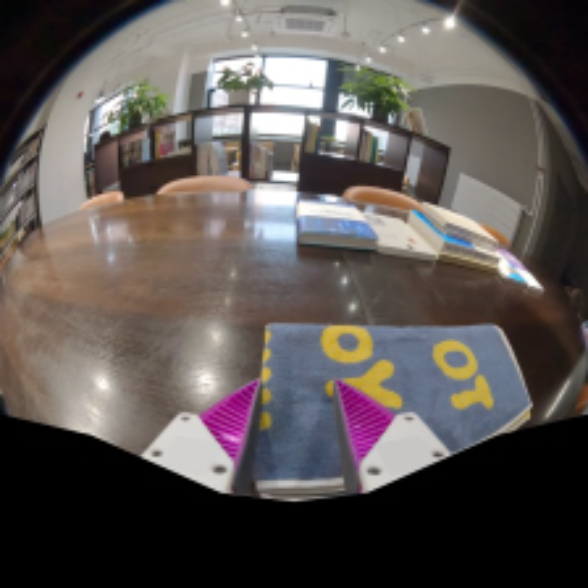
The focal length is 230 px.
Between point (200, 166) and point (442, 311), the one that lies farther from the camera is point (200, 166).
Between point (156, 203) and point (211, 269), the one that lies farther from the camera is point (156, 203).
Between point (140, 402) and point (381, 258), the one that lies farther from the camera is point (381, 258).
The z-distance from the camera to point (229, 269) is 13.4 inches.
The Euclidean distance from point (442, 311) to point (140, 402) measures 16.3 inches.
